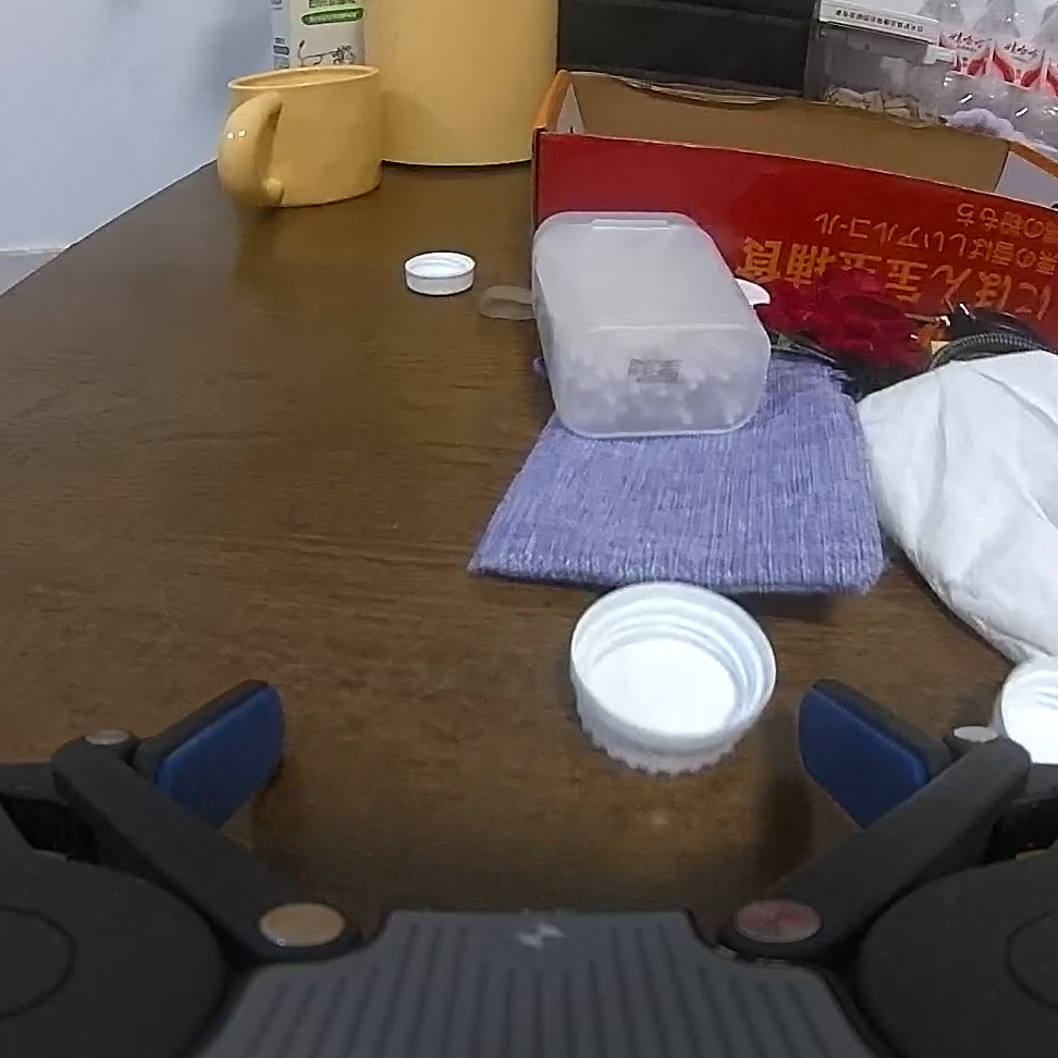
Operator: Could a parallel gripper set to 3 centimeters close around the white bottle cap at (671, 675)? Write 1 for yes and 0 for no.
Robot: 0
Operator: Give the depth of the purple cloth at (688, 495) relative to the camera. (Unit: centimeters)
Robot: 21.5 centimeters
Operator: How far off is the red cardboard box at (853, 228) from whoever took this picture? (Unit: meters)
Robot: 0.314 meters
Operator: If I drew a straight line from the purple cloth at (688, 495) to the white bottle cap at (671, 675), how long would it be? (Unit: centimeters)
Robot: 7.0 centimeters
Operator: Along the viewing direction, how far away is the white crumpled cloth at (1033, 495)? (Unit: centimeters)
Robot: 18.5 centimeters
